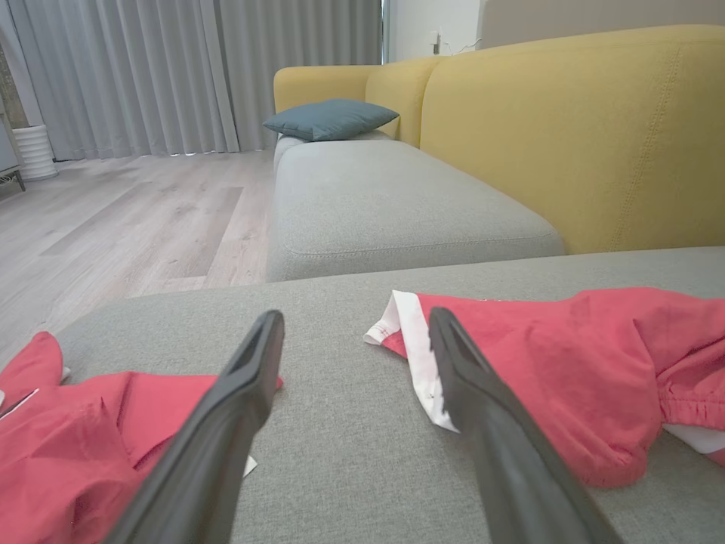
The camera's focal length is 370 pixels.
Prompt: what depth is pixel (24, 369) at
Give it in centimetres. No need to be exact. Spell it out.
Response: twenty-nine centimetres

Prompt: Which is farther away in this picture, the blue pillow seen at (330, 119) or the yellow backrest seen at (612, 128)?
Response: the blue pillow

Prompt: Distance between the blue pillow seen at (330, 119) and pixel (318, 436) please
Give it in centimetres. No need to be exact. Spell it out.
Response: one hundred sixty-one centimetres

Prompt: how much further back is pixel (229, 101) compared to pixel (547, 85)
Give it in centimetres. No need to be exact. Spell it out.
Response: two hundred fifty-three centimetres

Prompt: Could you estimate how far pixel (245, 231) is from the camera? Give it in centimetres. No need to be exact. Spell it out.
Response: one hundred sixty-five centimetres

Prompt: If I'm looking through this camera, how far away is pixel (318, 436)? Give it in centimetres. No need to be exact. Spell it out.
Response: twenty-four centimetres

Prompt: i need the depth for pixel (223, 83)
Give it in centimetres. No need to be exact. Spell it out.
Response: three hundred twenty-five centimetres

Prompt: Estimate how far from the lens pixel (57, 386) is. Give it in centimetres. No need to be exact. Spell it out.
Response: twenty-six centimetres

